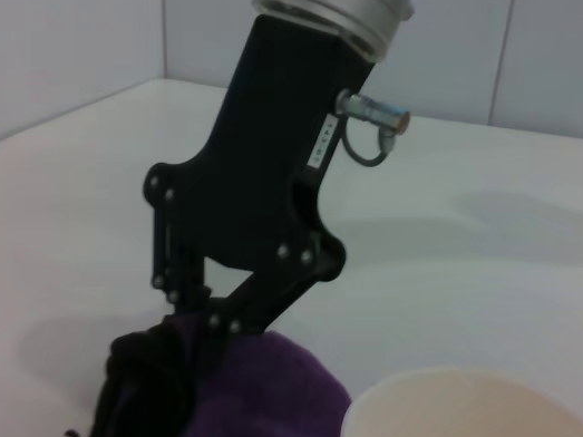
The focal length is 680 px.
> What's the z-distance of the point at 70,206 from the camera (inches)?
19.0
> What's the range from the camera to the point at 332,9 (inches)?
9.5
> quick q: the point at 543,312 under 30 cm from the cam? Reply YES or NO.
NO
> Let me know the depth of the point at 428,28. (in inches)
29.5
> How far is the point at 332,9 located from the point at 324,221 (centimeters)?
26.7
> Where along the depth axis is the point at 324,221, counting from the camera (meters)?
0.496
